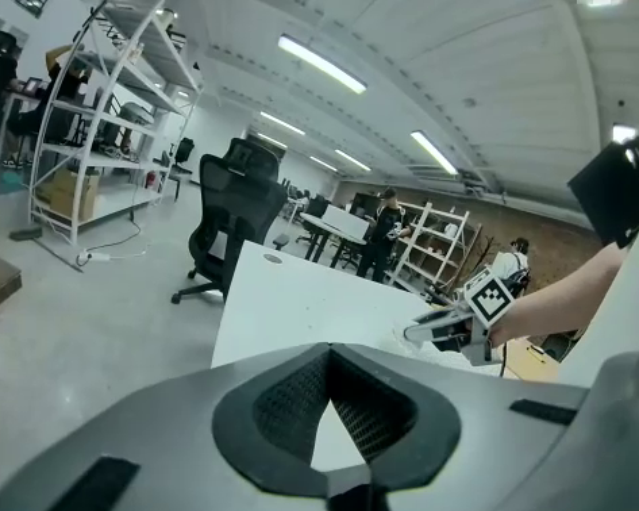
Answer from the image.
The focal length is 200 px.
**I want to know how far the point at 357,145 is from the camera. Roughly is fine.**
The camera sees the point at 357,145 at a depth of 478 cm.

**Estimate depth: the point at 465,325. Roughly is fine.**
The depth of the point at 465,325 is 29 cm.

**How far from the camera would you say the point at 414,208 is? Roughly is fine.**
The point at 414,208 sits 452 cm from the camera.

